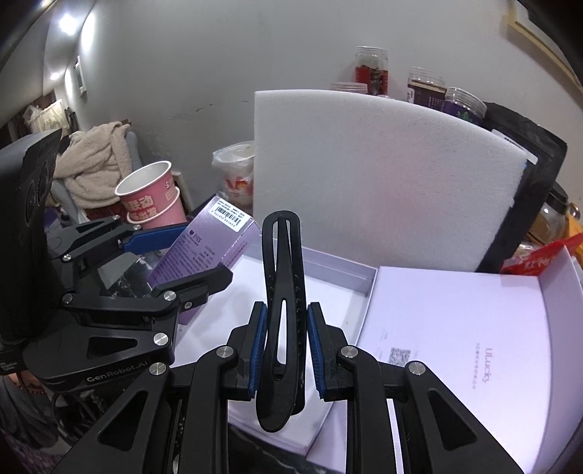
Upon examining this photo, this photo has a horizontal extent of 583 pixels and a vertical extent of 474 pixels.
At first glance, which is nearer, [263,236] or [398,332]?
[263,236]

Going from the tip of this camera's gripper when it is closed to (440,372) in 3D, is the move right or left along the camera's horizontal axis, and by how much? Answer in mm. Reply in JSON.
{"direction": "right", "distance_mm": 128}

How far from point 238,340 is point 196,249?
0.280ft

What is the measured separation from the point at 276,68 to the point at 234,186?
29.6cm

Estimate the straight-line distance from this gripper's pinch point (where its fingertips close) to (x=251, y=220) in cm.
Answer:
6.3

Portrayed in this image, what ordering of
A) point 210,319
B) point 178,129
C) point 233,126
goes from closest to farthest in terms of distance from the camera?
point 210,319 → point 233,126 → point 178,129

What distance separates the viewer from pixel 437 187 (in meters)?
0.18

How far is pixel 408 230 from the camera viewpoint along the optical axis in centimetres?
22.2

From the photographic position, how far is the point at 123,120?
818 millimetres

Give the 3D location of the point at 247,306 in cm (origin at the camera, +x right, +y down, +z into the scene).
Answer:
(-5.4, 7.8, 29.6)

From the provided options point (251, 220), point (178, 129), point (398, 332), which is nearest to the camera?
point (251, 220)

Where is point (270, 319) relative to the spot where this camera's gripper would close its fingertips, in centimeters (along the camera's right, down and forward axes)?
(-1.0, -0.2, -2.2)

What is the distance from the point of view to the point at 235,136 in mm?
574

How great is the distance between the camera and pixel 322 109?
0.702 ft

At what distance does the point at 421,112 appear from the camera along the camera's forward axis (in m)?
0.15

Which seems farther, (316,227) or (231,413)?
(316,227)

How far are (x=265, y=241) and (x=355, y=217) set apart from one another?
6.72 inches

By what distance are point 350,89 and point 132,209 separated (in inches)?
13.11

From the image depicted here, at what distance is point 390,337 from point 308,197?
0.651 feet

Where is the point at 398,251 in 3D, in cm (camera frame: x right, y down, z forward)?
(13.1, 0.3, 24.3)

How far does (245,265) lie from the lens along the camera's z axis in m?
0.35

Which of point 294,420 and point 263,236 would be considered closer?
point 263,236

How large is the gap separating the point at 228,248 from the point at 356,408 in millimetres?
120

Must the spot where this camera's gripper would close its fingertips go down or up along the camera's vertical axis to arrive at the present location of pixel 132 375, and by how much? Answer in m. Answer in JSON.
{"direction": "down", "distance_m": 0.022}

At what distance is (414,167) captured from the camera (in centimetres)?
18.3

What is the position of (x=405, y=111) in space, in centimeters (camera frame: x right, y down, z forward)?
(10.9, -12.7, 15.8)

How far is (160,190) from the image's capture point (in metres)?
0.24
